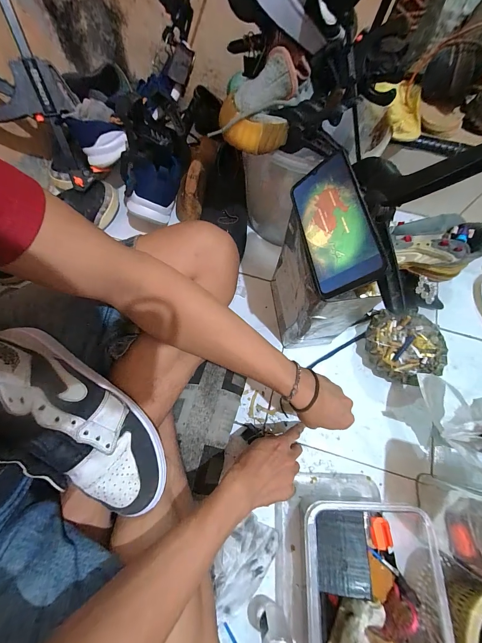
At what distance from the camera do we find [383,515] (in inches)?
16.86

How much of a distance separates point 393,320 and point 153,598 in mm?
546

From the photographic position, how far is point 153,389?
1.181 ft

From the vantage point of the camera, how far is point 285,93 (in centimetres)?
34.2

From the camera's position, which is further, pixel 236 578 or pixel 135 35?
pixel 135 35

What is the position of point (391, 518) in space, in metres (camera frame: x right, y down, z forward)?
(0.242, 0.318, 0.428)

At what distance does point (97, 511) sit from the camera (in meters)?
0.34

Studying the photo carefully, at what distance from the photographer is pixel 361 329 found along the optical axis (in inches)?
21.49

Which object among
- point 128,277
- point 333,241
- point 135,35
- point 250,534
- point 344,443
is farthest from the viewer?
point 135,35

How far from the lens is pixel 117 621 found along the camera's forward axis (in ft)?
0.74

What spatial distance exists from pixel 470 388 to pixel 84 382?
65.6cm

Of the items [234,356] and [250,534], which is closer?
[234,356]

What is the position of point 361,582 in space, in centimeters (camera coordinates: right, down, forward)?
(15.1, 32.8, 33.4)

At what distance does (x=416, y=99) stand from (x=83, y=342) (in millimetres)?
764

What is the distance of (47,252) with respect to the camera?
0.678 ft

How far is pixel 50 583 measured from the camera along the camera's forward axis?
0.28 m

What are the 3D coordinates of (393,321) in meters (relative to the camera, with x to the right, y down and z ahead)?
(0.304, 0.000, 0.530)

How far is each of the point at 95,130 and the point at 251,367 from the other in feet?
1.80

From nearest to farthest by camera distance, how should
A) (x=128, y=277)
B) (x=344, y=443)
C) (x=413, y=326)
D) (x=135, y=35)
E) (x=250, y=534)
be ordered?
(x=128, y=277), (x=250, y=534), (x=344, y=443), (x=413, y=326), (x=135, y=35)

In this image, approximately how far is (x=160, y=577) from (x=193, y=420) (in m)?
0.21

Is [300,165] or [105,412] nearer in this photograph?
[105,412]

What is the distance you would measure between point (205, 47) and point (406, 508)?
0.94 m

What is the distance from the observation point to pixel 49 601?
0.27m
